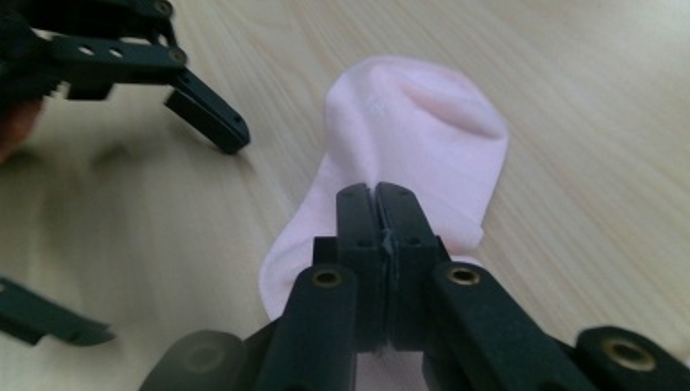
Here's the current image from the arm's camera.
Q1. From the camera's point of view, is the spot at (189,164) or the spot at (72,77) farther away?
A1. The farther one is the spot at (189,164).

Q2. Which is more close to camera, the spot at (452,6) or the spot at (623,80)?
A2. Going with the spot at (623,80).

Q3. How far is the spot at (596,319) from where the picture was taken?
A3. About 145 millimeters from the camera.

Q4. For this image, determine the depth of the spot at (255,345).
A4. The camera is 61 millimeters from the spot at (255,345).

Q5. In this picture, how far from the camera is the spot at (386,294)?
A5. Around 83 millimeters.

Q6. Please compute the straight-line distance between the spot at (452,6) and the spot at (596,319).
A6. I'd say 207 millimeters.

